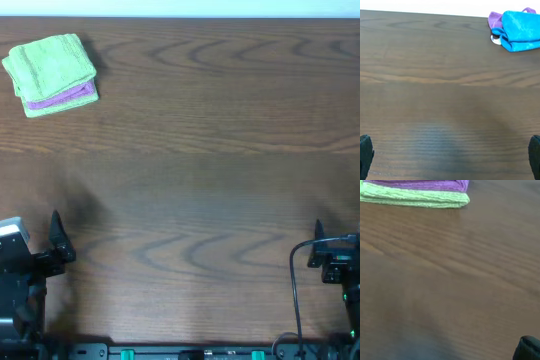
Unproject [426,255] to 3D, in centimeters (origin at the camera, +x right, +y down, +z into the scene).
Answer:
(-2.8, -1.7, 34.0)

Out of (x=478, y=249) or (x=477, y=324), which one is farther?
(x=478, y=249)

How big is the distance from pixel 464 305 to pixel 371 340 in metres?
0.10

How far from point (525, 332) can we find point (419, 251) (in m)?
0.13

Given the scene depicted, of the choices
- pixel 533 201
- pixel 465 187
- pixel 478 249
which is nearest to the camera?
pixel 478 249

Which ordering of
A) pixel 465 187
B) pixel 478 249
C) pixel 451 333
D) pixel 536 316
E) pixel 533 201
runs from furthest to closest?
pixel 533 201
pixel 465 187
pixel 478 249
pixel 536 316
pixel 451 333

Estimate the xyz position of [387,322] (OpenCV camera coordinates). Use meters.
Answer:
(-0.057, 0.047, 0.265)

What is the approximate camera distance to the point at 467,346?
0.912ft

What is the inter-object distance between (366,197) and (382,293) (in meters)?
0.15

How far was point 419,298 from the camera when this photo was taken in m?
0.30

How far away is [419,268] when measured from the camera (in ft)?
1.06

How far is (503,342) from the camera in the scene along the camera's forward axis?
0.30m

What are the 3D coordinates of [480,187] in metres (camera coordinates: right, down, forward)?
(0.047, -0.130, 0.484)

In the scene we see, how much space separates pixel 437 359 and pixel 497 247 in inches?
7.10

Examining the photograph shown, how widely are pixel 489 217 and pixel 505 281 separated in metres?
0.12

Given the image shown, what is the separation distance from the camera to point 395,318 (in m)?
0.27

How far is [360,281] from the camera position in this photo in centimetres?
28.5

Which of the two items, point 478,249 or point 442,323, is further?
point 478,249

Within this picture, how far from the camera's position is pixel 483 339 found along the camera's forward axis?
0.29 m

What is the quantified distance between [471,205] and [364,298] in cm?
23.2

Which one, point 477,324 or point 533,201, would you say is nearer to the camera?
point 477,324

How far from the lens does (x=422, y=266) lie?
0.33m

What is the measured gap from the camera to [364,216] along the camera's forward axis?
352 mm
